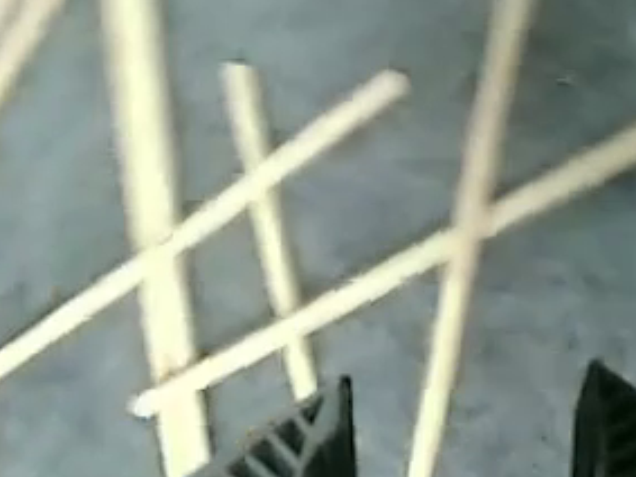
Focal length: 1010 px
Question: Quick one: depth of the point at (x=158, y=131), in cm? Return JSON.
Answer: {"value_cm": 28}

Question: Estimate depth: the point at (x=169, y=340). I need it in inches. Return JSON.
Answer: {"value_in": 11}

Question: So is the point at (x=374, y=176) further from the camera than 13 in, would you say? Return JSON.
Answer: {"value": false}

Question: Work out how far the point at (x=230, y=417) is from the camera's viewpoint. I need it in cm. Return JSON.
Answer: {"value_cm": 27}

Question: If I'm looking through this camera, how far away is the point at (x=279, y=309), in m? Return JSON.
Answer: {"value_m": 0.26}

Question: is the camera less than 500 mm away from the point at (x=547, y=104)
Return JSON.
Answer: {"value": true}

